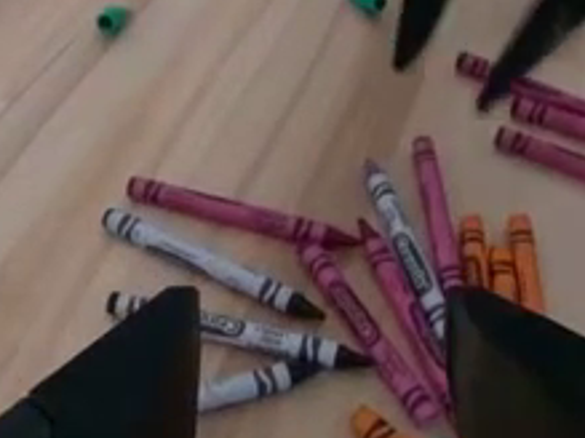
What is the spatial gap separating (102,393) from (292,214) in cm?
26.7

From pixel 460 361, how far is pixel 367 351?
0.19 m

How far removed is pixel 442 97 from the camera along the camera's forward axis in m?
0.39

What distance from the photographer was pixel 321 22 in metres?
0.43

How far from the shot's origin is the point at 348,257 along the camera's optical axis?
0.33m

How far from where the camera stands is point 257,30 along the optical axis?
423 mm

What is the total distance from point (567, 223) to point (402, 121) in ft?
0.27

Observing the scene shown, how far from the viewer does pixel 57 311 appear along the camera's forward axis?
0.30 m

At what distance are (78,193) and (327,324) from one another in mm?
114

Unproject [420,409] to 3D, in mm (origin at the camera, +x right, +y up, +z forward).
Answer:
(40, -60, 278)

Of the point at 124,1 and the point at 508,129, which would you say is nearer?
the point at 508,129

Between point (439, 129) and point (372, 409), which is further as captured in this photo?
point (439, 129)

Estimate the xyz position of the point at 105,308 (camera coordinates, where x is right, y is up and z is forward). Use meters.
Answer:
(-0.066, -0.031, 0.305)

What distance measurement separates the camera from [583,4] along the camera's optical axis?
0.27 meters

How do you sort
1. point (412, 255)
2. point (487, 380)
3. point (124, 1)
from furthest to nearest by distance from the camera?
point (124, 1) → point (412, 255) → point (487, 380)

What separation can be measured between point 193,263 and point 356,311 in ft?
0.20

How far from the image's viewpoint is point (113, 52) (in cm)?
40.6

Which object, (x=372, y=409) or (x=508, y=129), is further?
(x=508, y=129)

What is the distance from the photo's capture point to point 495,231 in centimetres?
33.9

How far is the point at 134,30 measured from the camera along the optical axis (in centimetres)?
41.9

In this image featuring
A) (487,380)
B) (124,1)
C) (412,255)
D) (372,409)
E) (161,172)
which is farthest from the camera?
(124,1)

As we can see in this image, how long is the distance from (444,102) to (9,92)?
0.20m

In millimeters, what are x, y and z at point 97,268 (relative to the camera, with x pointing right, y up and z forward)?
(-72, -18, 317)
